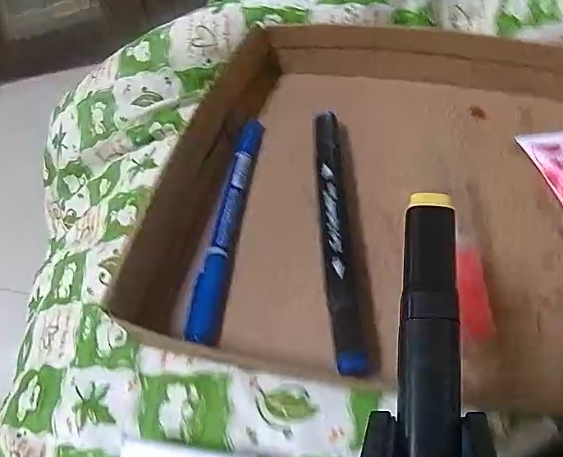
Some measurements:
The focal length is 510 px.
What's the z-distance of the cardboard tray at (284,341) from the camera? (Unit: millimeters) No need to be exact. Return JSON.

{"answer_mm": 215}

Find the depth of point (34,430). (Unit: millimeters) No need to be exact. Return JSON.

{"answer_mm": 217}

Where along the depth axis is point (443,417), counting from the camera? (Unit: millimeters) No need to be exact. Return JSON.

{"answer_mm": 102}

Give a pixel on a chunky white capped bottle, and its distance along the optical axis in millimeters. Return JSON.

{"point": null, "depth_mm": null}

